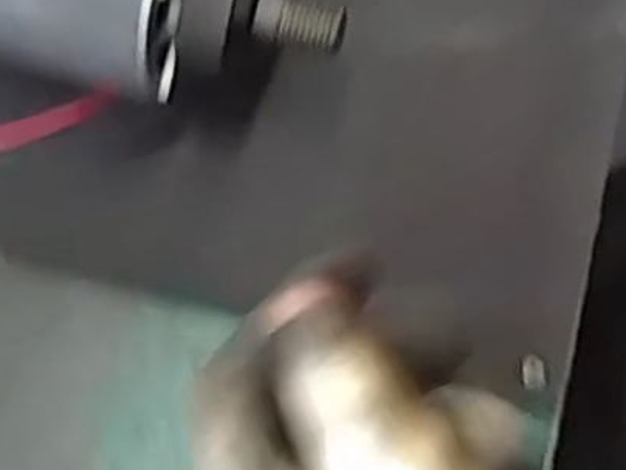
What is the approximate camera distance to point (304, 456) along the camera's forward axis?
0.196 meters

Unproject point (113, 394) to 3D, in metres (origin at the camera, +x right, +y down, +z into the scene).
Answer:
(-0.069, 0.056, 0.332)

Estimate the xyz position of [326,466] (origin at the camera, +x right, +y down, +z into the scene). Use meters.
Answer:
(0.002, 0.046, 0.194)

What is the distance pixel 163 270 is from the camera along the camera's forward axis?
36.7 centimetres

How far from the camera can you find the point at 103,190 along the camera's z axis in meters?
0.366

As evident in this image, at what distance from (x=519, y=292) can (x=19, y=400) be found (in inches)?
7.16

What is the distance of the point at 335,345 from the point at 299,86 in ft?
0.579

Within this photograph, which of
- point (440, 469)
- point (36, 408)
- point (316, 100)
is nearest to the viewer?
point (440, 469)

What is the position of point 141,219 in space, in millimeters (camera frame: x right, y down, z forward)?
(-66, -6, 368)

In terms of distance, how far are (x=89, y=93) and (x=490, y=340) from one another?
0.177m

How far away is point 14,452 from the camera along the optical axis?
32.5 centimetres

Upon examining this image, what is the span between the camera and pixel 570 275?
355 millimetres

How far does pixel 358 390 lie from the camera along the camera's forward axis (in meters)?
0.197

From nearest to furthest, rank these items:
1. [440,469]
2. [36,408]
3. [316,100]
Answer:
[440,469] < [36,408] < [316,100]

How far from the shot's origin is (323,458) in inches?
7.64

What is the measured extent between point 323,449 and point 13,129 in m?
0.227

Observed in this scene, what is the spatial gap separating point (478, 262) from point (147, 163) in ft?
0.419

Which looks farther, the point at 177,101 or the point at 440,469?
the point at 177,101

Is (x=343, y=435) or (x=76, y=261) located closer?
(x=343, y=435)

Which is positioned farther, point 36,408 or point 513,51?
point 513,51

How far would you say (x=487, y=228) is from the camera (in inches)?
14.18

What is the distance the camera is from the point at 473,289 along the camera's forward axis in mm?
356

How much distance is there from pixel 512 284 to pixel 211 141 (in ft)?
0.399
